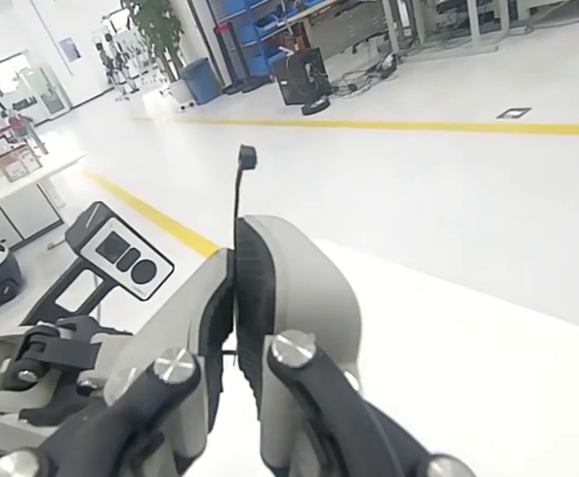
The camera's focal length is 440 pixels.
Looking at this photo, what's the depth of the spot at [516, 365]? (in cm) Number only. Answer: 44.3
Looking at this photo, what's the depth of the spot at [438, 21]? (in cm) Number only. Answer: 409.8
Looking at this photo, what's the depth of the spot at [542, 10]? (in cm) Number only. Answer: 358.3
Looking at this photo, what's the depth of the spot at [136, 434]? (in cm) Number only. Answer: 7.2
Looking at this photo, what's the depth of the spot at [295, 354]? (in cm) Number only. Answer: 8.7
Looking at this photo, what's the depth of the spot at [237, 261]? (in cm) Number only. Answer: 11.4
